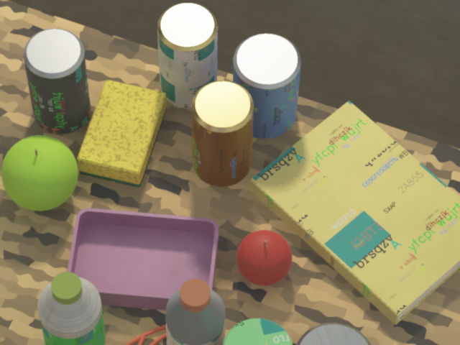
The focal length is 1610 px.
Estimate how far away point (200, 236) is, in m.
1.763
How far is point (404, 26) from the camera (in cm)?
227.3
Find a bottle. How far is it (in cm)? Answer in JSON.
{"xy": [195, 315], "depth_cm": 158.0}
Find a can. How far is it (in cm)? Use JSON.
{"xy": [186, 52], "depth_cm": 175.0}
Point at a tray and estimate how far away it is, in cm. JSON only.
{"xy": [141, 255], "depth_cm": 175.0}
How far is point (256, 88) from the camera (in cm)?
174.2
